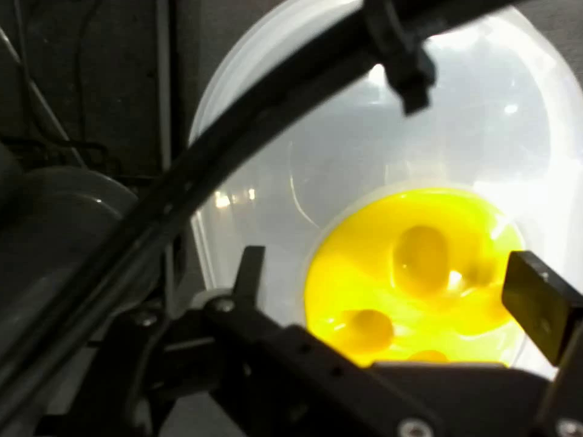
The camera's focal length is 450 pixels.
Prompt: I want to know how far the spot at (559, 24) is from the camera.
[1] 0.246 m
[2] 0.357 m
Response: [1] 0.246 m

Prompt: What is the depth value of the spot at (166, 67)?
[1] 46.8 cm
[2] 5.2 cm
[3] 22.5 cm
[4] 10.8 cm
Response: [3] 22.5 cm

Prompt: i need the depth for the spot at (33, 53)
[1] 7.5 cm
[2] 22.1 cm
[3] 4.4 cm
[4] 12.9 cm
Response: [2] 22.1 cm

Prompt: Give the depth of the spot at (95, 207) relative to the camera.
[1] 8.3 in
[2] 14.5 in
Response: [1] 8.3 in

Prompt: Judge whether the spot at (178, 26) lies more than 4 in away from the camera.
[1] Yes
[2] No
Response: [1] Yes

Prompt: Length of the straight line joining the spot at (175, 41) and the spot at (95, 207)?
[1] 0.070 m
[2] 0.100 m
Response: [2] 0.100 m

